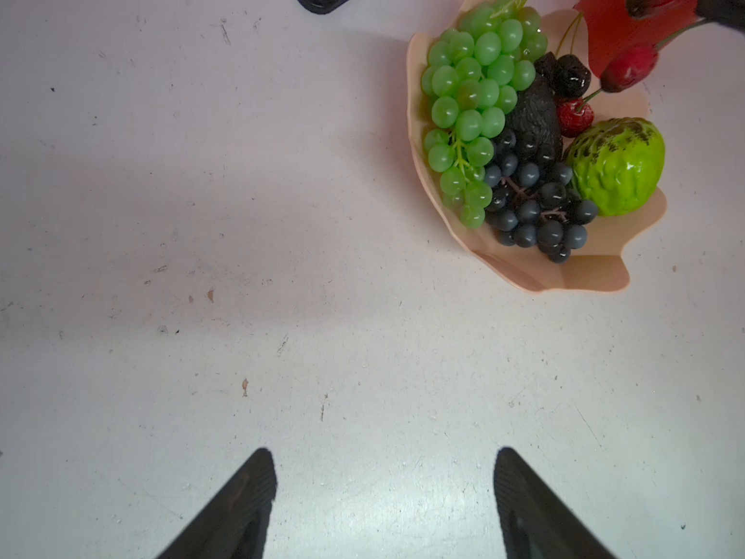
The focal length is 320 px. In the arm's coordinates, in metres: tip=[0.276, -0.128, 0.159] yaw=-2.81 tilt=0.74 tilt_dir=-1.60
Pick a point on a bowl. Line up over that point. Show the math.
Bowl: pixel (595, 270)
Where the gripper would land: (314, 406)
Error right in the picture ≈ 0.219 m
Error up in the picture ≈ 0.098 m
Picture right, in the arm's axes = (cos(yaw), sin(yaw)) = (cos(-2.81), sin(-2.81)) = (-0.946, -0.326)
Picture up, in the arm's axes = (-sin(yaw), cos(yaw)) = (0.326, -0.946)
Move = error right × picture right + error up × picture up = 0.219 × (-0.946, -0.326) + 0.098 × (0.326, -0.946) = (-0.175, -0.164) m
Target = tip + move = (0.276, -0.128) + (-0.175, -0.164) = (0.101, -0.292) m
Length of the move = √((-0.175)² + (-0.164)²) = 0.240 m
Already lined up (within 0.02 m)? 0.240 ≥ 0.02, so no
